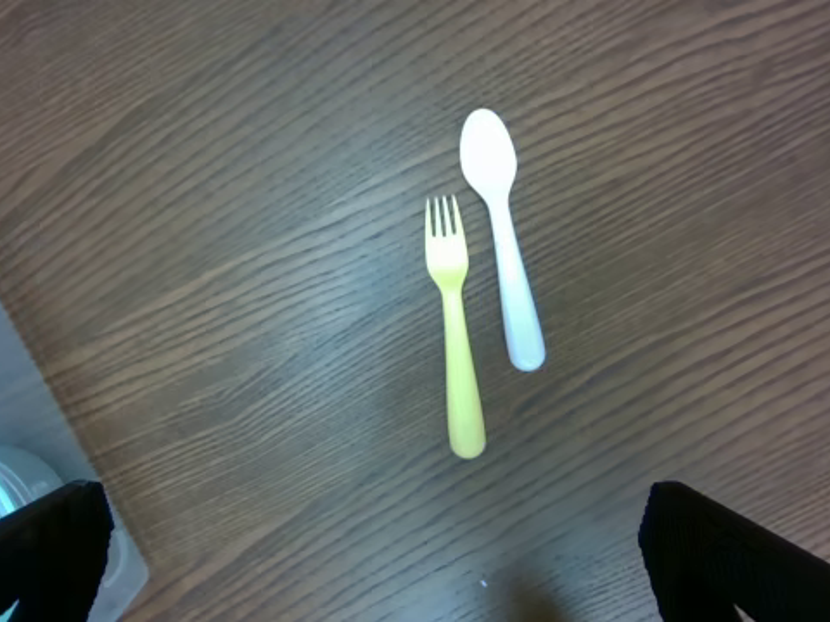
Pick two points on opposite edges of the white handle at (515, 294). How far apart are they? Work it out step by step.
Physical span ~ 10.4 cm
Edge pixels: (497, 204), (530, 370)
Apparent span = sqrt((530 - 497)**2 + (370 - 204)**2) = 169 px
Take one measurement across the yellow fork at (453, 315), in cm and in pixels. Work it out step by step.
Physical span ~ 16.3 cm
Edge pixels: (439, 197), (471, 456)
Apparent span = sqrt((471 - 439)**2 + (456 - 197)**2) = 261 px
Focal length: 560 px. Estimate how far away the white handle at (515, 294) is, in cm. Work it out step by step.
Depth = focal length * physical span / apparent span = 560 * 10.4 / 169 = 34.5 cm
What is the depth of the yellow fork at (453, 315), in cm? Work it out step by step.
Depth = focal length * physical span / apparent span = 560 * 16.3 / 261 = 35.0 cm
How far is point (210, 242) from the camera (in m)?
0.366
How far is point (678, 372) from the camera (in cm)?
34.1
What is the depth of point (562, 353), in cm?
34.7
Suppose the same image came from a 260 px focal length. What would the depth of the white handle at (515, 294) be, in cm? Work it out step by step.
Depth = focal length * physical span / apparent span = 260 * 10.4 / 169 = 16.0 cm
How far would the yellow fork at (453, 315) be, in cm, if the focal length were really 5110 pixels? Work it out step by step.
Depth = focal length * physical span / apparent span = 5110 * 16.3 / 261 = 319.1 cm
